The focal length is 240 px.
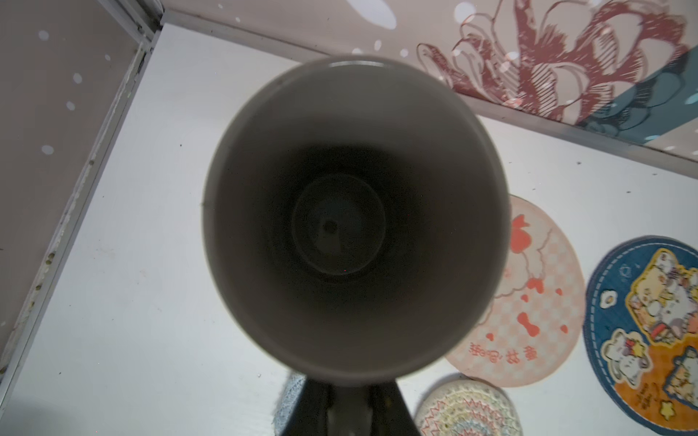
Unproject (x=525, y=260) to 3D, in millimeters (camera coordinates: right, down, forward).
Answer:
(186, 47, 256)

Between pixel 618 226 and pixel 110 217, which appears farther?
pixel 618 226

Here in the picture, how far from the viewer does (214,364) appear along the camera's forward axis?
0.753 feet

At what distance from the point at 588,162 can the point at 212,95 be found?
0.427 meters

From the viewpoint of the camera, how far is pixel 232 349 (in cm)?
23.2

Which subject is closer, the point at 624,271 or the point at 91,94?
the point at 624,271

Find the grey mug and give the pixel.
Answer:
(351, 211)

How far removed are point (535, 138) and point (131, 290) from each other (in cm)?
44.9

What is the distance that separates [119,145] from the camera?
255mm

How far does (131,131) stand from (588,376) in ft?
1.720

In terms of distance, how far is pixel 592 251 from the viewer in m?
0.263

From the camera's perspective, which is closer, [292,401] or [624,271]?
[292,401]

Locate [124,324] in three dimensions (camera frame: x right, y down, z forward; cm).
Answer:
(-21.0, 9.9, 23.1)

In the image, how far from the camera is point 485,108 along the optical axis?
0.988ft

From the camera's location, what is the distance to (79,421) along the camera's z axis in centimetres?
21.8

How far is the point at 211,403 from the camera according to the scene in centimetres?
22.5

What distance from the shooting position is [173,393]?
0.736 feet

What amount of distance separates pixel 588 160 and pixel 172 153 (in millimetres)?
458
